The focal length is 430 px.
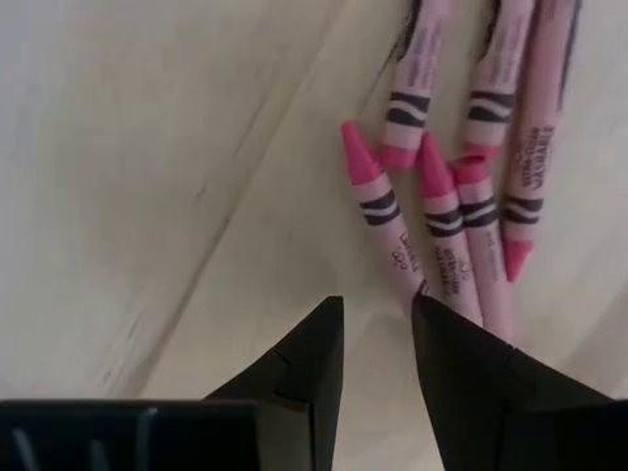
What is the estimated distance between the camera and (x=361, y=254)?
0.357ft

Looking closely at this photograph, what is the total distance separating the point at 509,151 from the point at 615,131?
0.032 metres

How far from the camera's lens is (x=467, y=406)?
2.82 inches

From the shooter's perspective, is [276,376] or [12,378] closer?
[276,376]

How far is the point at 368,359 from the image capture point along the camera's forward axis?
121mm

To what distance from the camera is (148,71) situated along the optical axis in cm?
9.0

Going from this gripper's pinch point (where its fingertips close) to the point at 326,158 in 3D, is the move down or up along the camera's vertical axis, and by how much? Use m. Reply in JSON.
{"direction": "up", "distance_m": 0.037}

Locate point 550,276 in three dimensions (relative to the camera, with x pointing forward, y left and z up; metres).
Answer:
(0.116, -0.067, -0.012)

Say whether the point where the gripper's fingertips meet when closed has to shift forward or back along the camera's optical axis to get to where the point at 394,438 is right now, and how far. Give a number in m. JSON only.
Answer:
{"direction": "forward", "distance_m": 0.026}

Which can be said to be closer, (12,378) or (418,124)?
(418,124)

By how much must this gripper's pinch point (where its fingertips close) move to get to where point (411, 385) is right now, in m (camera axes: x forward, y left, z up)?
(0.018, -0.012, -0.026)

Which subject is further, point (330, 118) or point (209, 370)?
point (209, 370)

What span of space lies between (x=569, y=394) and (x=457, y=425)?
0.025 m

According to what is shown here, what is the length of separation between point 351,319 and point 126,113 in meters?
0.074

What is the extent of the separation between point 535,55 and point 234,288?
89 mm

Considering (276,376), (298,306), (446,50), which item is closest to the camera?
(276,376)

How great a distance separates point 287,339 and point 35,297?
6.8 centimetres

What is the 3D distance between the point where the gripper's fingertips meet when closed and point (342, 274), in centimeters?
1.4

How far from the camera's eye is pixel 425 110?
9.2 cm

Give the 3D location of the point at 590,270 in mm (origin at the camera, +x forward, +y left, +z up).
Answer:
(117, -80, -10)

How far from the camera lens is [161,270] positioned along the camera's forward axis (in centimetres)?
10.6

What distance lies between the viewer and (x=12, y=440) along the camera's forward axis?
0.037 meters

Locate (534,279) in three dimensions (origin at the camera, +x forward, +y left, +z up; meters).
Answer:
(0.116, -0.063, -0.012)

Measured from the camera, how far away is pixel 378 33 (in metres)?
0.090

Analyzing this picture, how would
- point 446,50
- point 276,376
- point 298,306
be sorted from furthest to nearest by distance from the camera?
1. point 298,306
2. point 446,50
3. point 276,376

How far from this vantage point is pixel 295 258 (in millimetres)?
108
